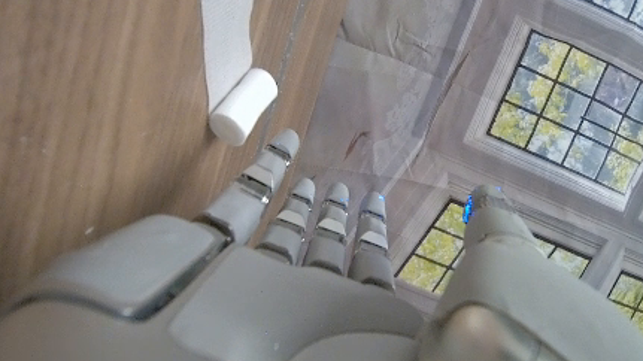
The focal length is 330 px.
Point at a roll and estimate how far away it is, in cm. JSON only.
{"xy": [242, 103], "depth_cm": 20.4}
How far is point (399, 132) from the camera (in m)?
0.56
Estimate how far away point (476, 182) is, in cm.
57.3
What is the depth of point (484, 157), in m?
0.57
